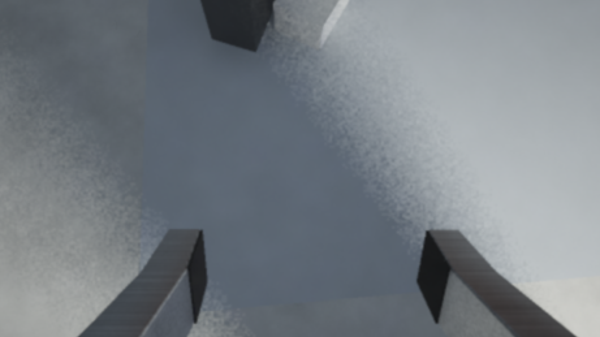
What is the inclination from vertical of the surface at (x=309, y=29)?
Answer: 0°
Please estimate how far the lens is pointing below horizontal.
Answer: 74°
